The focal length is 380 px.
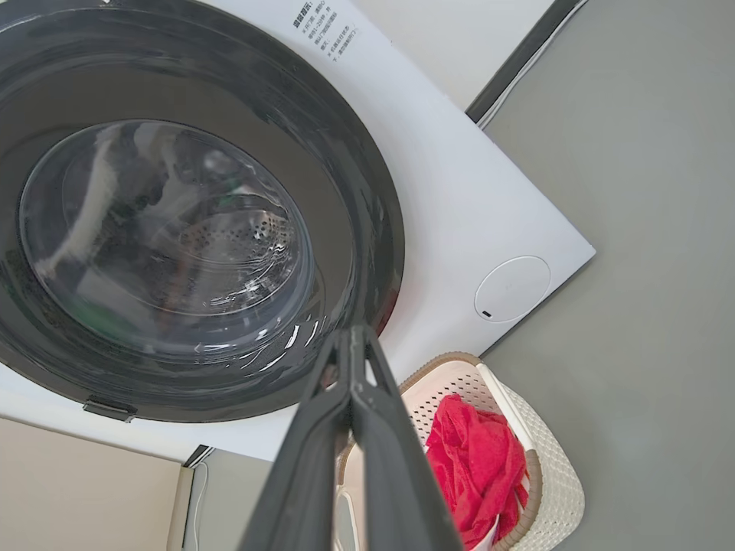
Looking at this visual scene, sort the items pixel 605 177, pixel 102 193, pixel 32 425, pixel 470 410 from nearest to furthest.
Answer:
pixel 102 193 < pixel 470 410 < pixel 605 177 < pixel 32 425

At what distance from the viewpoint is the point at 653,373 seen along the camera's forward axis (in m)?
0.42

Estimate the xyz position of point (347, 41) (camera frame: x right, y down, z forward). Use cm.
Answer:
(-1.7, -20.2, 31.9)

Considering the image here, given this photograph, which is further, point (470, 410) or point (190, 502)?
point (190, 502)

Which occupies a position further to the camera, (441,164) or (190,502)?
(190,502)

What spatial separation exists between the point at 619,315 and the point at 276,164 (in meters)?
0.44

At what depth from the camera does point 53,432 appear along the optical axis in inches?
40.91

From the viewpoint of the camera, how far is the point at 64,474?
99.3 cm

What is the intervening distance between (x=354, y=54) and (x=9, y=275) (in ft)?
1.34

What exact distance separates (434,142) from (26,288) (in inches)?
18.04

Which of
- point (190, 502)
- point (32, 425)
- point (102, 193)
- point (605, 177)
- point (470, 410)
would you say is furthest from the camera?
point (190, 502)

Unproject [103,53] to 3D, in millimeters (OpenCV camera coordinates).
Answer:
(-192, -162, 255)

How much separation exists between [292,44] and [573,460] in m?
0.53

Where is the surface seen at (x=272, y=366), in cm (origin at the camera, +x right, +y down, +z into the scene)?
(-12.6, 12.0, 48.8)

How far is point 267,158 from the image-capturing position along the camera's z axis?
1.084ft

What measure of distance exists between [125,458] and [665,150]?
1561 mm

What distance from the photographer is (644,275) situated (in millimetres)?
470

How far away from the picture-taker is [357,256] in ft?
1.32

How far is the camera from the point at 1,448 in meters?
0.91

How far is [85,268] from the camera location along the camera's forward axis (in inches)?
15.98

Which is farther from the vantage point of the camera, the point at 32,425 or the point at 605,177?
the point at 32,425

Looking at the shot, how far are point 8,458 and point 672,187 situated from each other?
1534 millimetres

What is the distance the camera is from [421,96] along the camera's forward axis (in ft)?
1.16
